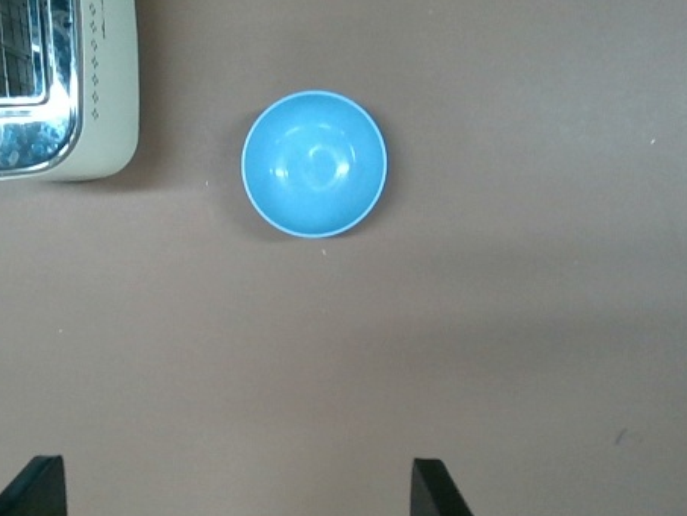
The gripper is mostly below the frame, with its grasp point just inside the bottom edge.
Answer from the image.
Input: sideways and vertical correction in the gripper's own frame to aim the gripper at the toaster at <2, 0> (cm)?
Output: 20.4 centimetres left, 24.8 centimetres up
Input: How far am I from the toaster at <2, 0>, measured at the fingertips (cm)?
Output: 45.0 centimetres
